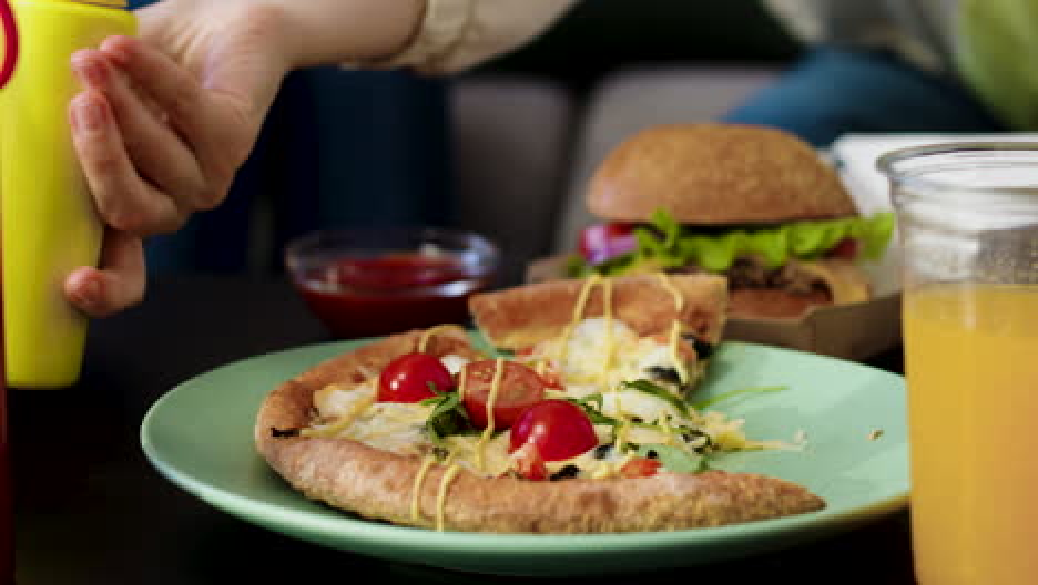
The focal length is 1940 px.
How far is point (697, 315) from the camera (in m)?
0.724
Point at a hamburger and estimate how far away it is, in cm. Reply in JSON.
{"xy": [733, 218], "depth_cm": 89.7}
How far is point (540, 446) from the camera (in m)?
0.581
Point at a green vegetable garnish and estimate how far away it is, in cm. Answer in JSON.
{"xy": [741, 244], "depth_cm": 89.0}
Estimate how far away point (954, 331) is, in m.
0.513
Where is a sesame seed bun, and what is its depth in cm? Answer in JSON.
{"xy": [717, 178], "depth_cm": 90.7}
